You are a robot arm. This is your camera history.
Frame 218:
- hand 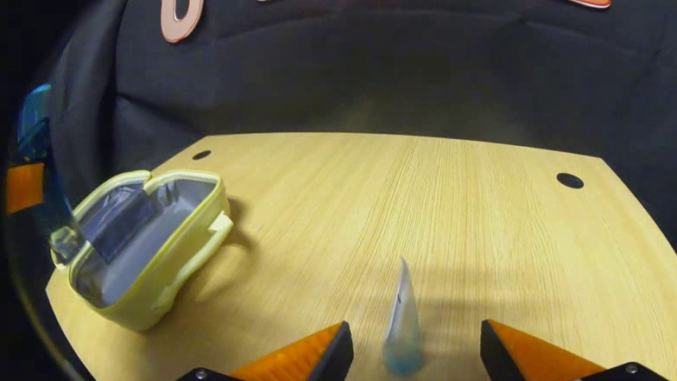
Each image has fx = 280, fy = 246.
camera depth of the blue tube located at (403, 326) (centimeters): 22.1
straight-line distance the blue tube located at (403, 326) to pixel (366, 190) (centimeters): 25.2
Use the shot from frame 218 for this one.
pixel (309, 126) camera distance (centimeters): 66.3
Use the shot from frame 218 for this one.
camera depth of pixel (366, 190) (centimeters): 43.0
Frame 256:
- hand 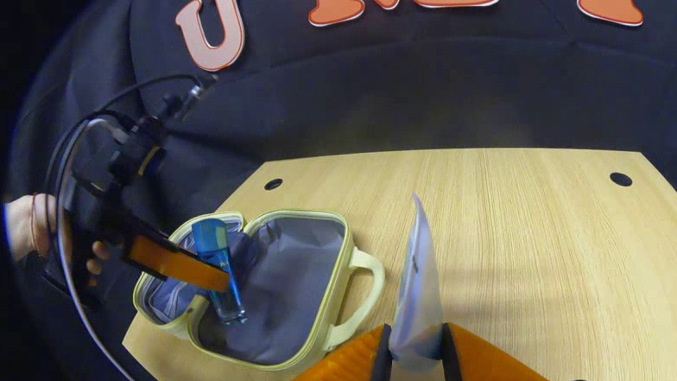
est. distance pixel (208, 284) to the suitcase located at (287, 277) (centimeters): 17.6
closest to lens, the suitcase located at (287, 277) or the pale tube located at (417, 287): pale tube
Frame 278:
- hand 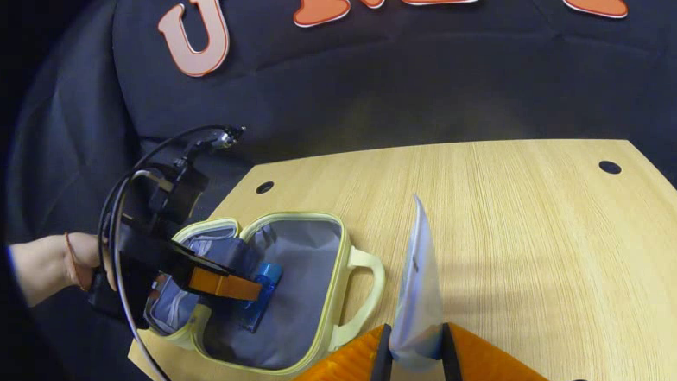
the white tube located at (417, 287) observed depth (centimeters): 11.9
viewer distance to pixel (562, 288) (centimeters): 25.6
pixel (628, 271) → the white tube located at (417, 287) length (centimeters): 38.0
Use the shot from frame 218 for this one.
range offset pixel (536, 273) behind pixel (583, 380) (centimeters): 18.7
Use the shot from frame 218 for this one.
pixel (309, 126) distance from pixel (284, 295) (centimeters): 48.6
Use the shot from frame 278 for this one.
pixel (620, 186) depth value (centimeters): 33.3
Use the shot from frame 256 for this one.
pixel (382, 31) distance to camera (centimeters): 46.4
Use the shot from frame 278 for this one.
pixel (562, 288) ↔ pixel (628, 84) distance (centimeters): 55.2
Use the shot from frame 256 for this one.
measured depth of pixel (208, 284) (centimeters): 28.5
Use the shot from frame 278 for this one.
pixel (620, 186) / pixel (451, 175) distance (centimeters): 36.8
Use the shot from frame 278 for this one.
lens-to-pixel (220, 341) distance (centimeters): 34.3
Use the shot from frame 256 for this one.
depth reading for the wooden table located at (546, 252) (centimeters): 31.4
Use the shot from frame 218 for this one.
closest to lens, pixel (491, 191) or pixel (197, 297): pixel (197, 297)
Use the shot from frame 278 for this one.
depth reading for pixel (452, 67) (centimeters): 47.7
